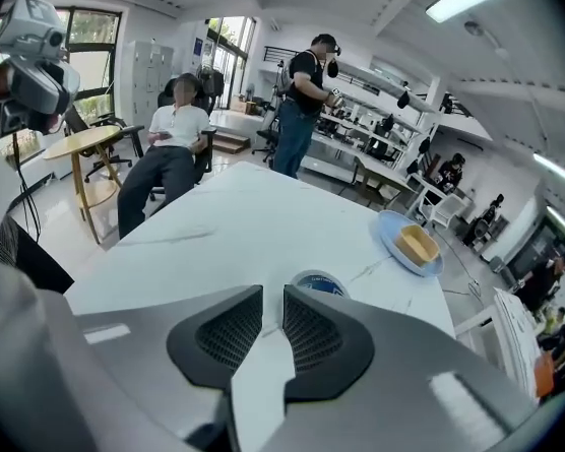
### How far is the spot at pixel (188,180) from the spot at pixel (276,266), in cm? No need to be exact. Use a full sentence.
distance from the spot at pixel (188,180) to the spot at pixel (276,266) is roughly 89 cm

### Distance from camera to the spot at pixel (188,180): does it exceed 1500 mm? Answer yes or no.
No

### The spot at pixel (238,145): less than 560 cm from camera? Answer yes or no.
Yes

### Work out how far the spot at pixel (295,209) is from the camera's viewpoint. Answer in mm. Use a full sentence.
The z-distance from the camera to the spot at pixel (295,209) is 379 mm.

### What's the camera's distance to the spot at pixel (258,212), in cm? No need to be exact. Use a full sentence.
Seen from the camera, the spot at pixel (258,212) lies at a depth of 33 cm.

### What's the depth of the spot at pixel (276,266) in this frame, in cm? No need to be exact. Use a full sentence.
The camera sees the spot at pixel (276,266) at a depth of 25 cm.

